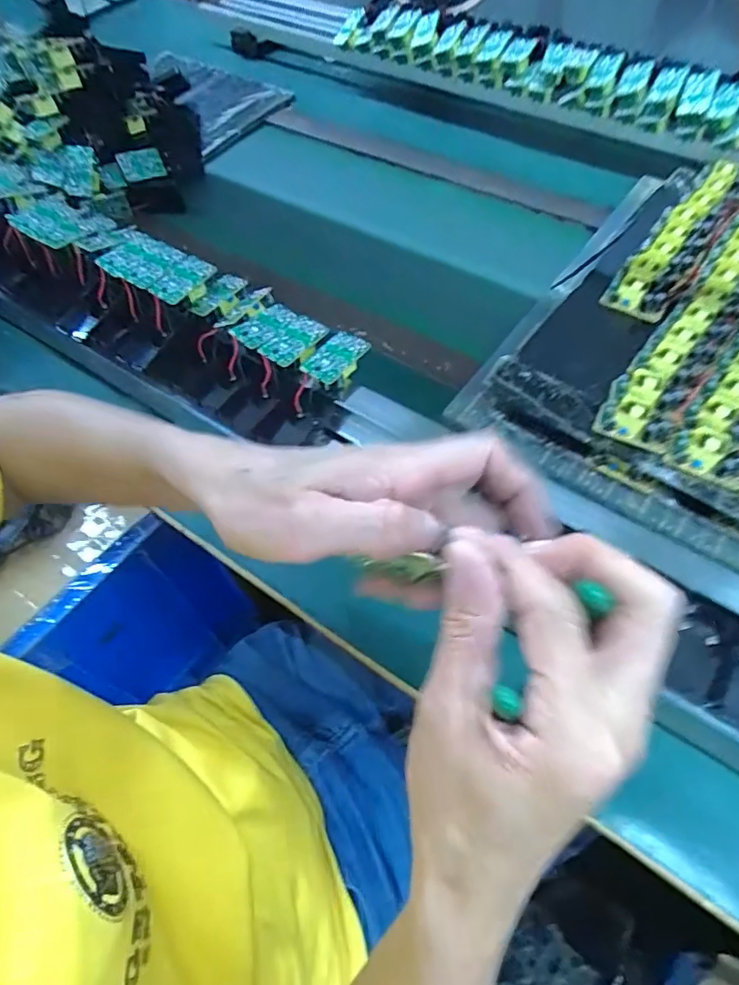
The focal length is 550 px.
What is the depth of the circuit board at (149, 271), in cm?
56.5
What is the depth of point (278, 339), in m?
0.529
